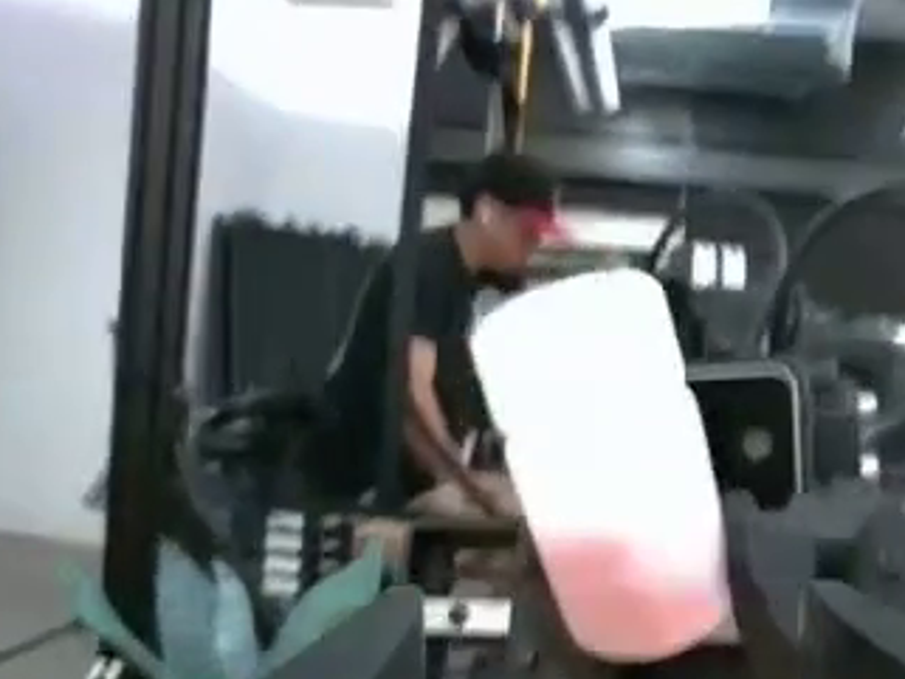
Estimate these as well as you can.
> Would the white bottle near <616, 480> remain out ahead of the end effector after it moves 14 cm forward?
No.
